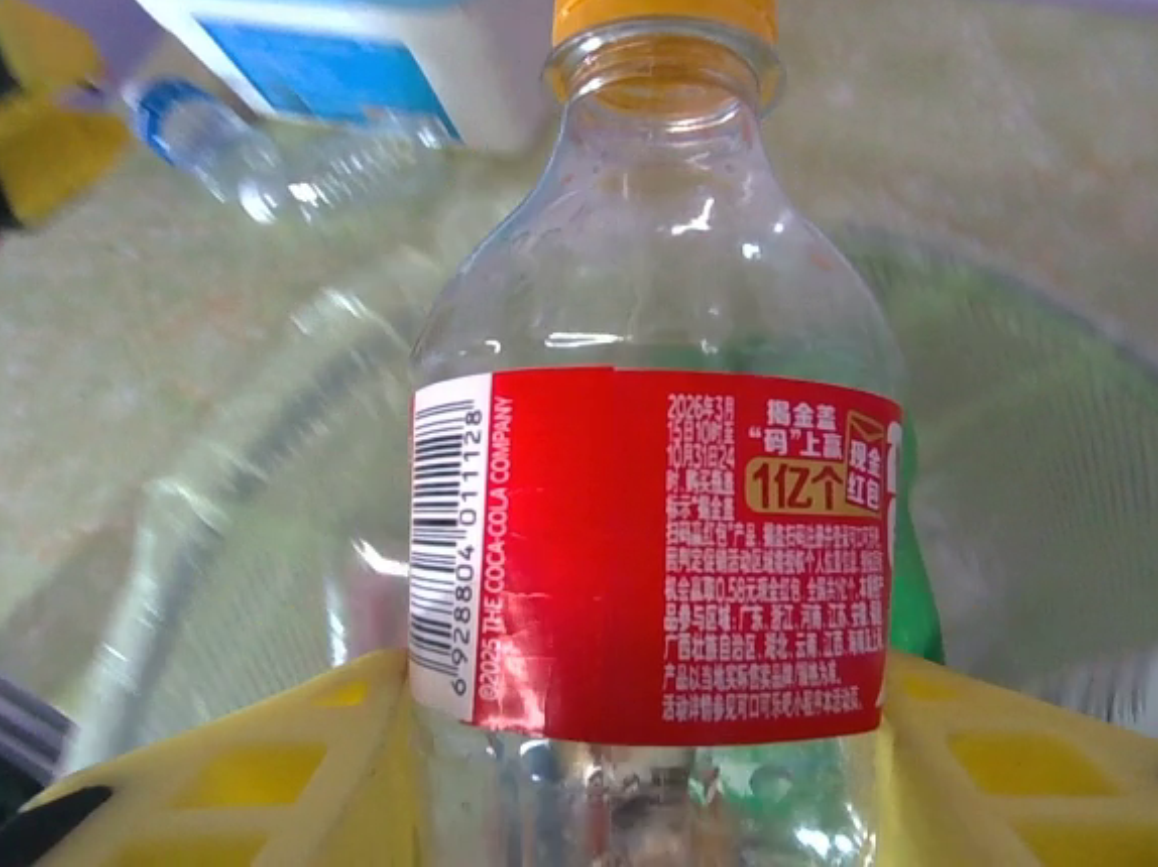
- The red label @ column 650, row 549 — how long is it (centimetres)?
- Probably 4.7 cm.
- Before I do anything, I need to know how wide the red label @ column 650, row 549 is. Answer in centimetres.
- About 3.0 cm.
